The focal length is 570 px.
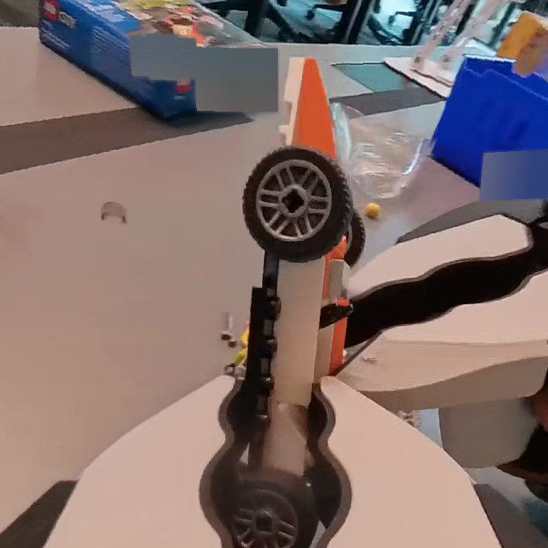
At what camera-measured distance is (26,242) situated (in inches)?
12.69

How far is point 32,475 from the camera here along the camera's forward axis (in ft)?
0.668

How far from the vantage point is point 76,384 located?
249 millimetres

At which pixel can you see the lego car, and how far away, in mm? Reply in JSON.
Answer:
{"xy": [289, 314], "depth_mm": 118}

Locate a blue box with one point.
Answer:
[114,39]

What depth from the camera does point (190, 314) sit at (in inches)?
12.55

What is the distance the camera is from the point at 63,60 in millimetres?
551

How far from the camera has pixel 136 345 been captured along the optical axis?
11.12 inches

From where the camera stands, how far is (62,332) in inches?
10.76
